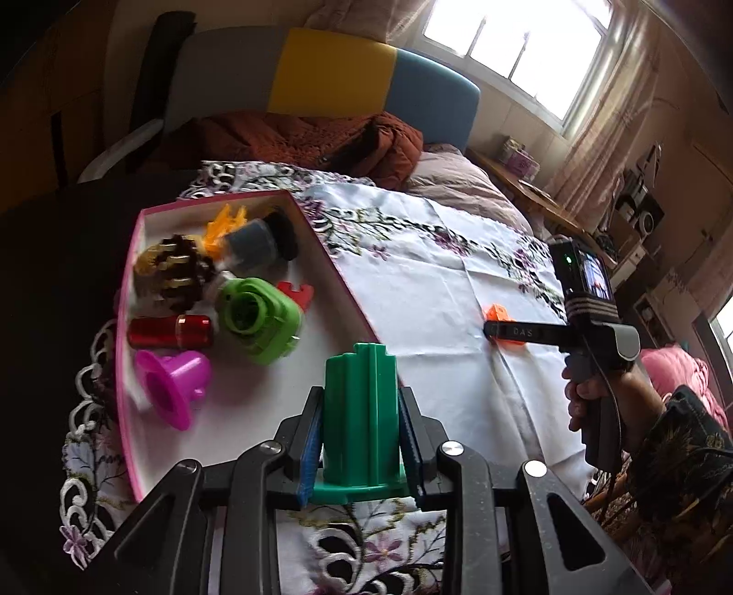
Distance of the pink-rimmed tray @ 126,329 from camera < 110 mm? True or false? false
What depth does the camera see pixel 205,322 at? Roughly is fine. 185 mm
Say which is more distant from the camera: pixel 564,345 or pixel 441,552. pixel 564,345
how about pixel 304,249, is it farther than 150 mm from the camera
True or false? true
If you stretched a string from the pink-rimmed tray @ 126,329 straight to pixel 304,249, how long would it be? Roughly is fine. 196 mm
